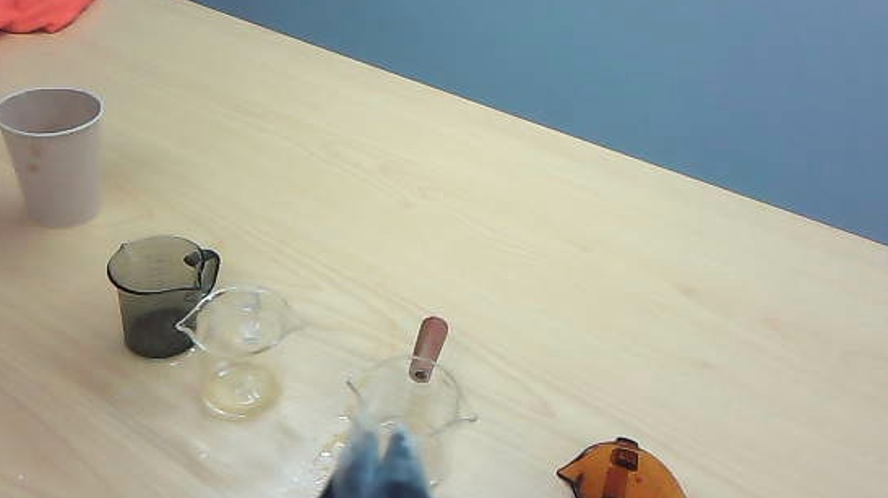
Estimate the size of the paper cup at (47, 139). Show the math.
Actual size ≈ 11.0 cm
Edge pixels: (47, 88), (47, 226)
Apparent size = 226 - 88 = 138 px
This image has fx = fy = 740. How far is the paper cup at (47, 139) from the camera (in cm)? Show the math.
Depth = focal length × actual size / apparent size = 740 × 11.0 / 138 = 59.0 cm
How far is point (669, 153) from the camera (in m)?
1.783
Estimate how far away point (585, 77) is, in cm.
177.5
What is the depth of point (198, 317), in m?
0.498
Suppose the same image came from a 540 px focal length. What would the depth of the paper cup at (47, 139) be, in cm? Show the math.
Depth = focal length × actual size / apparent size = 540 × 11.0 / 138 = 43.0 cm
